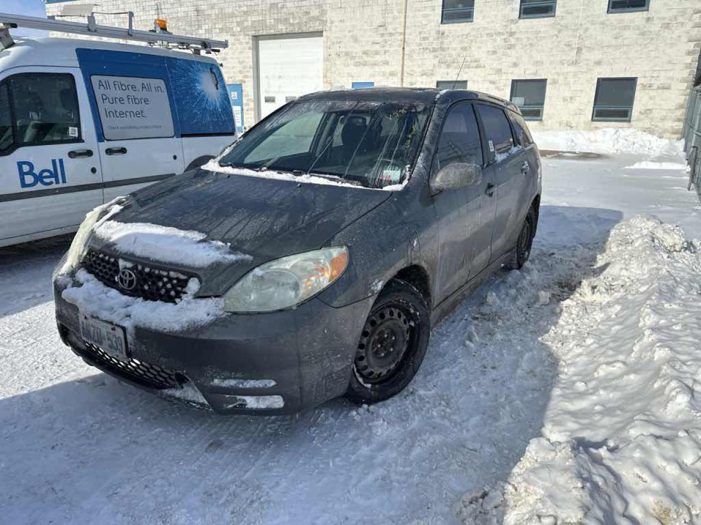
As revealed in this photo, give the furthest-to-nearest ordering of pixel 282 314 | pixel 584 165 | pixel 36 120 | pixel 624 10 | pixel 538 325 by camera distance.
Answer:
1. pixel 624 10
2. pixel 584 165
3. pixel 36 120
4. pixel 538 325
5. pixel 282 314

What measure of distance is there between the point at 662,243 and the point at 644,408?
3330mm

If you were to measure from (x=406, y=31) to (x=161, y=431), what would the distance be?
21987 mm

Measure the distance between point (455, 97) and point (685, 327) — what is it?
2.20 m

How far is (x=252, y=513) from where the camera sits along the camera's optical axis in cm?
213

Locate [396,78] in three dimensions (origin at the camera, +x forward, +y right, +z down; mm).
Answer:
(22141, 2058, -8194)

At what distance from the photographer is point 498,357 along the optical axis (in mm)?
3498

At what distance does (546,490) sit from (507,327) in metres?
2.07

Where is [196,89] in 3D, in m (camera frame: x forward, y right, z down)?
(6.31, -1.95, -2.19)

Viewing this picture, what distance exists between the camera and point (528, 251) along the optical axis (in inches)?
214

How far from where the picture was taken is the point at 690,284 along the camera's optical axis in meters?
3.97

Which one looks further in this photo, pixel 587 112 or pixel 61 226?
pixel 587 112

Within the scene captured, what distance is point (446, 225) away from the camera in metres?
3.16

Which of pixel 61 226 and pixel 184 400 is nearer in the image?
pixel 184 400

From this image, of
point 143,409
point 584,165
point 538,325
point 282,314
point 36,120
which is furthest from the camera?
point 584,165

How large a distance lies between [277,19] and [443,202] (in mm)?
22792

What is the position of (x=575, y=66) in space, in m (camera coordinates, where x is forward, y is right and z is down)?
(19.34, 8.73, -7.63)

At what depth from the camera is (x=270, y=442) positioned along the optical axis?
2.58 m

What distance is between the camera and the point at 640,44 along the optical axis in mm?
18375

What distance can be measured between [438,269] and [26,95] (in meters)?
4.22

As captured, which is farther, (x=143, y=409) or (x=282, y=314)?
(x=143, y=409)

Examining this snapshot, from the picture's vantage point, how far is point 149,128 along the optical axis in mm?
5684

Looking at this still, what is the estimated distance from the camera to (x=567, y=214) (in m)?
7.84
